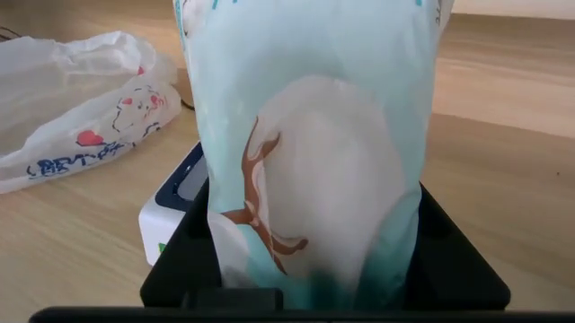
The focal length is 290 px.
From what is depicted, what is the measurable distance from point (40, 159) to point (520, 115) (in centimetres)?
56.1

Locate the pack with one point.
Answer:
[314, 152]

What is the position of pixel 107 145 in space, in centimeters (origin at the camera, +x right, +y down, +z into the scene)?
(-18.1, -1.5, 29.5)

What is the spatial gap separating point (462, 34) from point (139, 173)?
1.365ft

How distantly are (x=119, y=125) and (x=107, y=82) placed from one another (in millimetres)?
161

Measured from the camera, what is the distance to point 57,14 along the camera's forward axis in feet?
2.366

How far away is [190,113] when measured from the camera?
1.324 ft

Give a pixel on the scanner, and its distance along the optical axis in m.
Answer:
[171,211], 0.147 m

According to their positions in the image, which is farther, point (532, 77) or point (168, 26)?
point (168, 26)

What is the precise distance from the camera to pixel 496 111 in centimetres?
40.9

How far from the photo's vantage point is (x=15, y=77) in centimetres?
38.3

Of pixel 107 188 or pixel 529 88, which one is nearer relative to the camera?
pixel 107 188

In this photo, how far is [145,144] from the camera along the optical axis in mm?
331

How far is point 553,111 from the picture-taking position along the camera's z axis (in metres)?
0.382

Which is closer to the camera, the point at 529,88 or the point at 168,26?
the point at 529,88

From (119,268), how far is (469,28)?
45.1 centimetres

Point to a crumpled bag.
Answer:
(80,99)

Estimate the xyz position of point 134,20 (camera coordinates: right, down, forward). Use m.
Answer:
(-0.318, -0.293, 0.610)

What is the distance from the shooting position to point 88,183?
271 millimetres

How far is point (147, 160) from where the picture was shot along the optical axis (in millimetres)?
302
